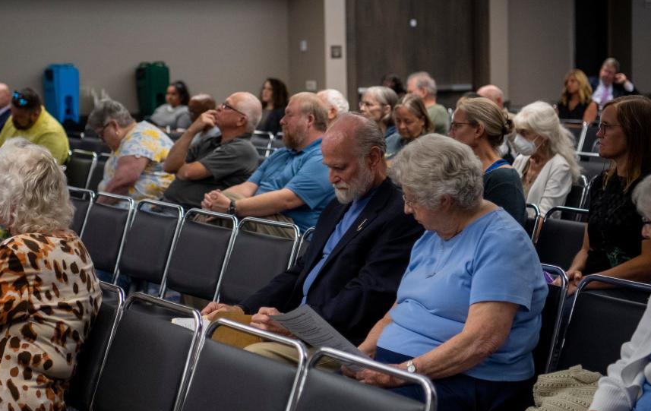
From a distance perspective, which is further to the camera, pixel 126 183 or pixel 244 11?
pixel 244 11

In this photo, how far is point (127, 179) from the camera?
6281 millimetres

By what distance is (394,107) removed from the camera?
6.88m

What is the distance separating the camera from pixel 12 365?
2.95 m

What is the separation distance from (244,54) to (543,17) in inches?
187

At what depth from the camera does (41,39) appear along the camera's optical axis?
42.7ft

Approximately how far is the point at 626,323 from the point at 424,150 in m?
0.77

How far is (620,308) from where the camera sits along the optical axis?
298 cm

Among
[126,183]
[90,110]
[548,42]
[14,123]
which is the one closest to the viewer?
[126,183]

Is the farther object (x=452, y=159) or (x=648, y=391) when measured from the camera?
(x=452, y=159)

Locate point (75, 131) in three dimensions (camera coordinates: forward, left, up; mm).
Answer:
(12734, 3204, 954)

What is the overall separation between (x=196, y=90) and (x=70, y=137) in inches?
114

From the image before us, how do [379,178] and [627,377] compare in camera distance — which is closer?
[627,377]

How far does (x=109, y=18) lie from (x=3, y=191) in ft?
35.3

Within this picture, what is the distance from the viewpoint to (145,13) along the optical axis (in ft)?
45.0

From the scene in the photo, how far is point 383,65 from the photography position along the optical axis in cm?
1460

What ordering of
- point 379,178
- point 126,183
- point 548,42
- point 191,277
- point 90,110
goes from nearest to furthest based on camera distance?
point 379,178, point 191,277, point 126,183, point 90,110, point 548,42

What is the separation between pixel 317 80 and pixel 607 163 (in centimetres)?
820

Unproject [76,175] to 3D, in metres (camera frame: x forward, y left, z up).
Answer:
(7.28, 1.82, 0.22)

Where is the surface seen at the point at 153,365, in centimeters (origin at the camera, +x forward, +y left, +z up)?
(281, 48, -45)

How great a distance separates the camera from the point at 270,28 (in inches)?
578

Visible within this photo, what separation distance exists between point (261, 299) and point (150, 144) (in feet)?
9.40

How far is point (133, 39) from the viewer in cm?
1367
